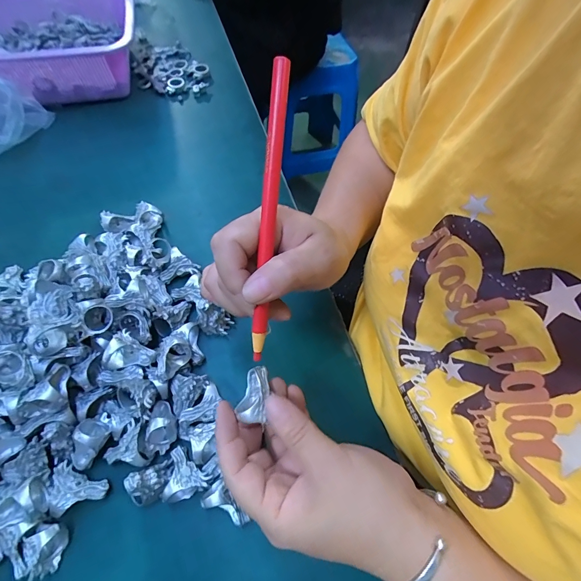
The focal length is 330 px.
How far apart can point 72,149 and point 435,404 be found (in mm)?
510

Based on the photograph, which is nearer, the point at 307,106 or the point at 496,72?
the point at 496,72

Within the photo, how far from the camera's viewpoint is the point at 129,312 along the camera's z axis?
299mm

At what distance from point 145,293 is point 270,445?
17.8 centimetres

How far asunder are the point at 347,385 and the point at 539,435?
164mm

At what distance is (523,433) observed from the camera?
14.8 centimetres

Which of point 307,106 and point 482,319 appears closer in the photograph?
point 482,319

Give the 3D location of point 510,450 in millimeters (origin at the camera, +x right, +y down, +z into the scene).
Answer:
(98, 71, 149)

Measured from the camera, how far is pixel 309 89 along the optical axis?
91.9 centimetres

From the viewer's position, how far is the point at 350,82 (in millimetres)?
1025

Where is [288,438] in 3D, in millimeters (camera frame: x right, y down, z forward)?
(-1, 86, 194)

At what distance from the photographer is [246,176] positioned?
16.70 inches

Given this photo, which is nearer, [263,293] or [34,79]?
[263,293]

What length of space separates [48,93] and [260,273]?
47.8 centimetres

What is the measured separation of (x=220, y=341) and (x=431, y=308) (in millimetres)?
198

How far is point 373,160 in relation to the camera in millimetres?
304

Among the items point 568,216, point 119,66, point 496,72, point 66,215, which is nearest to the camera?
point 568,216

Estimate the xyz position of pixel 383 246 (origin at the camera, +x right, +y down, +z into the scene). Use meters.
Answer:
(0.067, -0.032, 0.240)

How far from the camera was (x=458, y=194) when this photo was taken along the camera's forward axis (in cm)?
17.5

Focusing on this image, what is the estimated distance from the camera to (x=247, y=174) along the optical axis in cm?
42.5

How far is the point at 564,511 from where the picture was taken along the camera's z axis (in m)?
0.129

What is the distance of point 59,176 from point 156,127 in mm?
139

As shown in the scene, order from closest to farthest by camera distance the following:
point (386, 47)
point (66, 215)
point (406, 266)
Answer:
point (406, 266), point (66, 215), point (386, 47)
